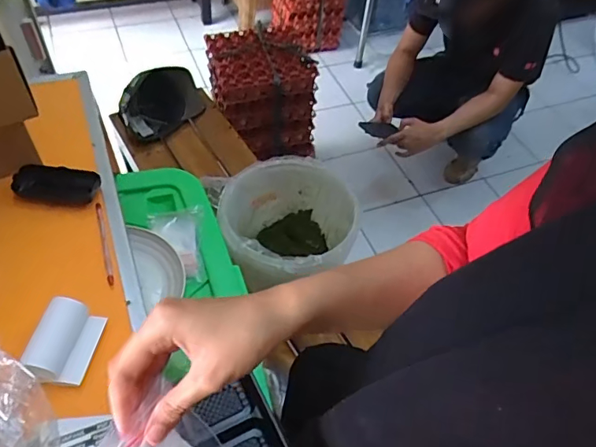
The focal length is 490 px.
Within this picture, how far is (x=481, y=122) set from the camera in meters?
1.570

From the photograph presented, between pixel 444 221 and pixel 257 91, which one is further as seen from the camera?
pixel 444 221

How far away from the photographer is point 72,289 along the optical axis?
69.4cm

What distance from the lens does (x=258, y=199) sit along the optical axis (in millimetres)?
1029

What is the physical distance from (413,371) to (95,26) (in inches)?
108.53

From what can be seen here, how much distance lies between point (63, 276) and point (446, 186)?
167.9 centimetres

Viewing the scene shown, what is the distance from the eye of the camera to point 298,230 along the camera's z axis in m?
1.090

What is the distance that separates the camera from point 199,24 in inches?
101.64

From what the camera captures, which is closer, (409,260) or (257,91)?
(409,260)

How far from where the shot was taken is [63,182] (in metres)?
0.686

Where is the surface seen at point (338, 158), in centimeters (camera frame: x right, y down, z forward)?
(16.9, -27.3, 204.2)

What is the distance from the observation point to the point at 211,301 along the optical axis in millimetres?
319

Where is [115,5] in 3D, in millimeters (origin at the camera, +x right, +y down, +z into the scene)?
(-947, -1134, 2545)

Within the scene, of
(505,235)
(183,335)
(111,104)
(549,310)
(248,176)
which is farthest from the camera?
(111,104)

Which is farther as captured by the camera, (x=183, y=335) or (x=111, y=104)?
(x=111, y=104)

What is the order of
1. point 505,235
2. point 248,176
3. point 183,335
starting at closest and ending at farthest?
point 183,335 < point 505,235 < point 248,176

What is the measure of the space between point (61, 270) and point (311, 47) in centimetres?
217.2

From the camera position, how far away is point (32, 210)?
0.673 metres

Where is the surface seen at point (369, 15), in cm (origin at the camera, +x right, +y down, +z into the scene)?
(37.0, -107.3, 250.4)

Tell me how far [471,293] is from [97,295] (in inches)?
22.61

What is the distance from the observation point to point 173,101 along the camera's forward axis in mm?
1422

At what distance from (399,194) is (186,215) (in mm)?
1281

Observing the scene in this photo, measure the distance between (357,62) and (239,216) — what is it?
1843mm
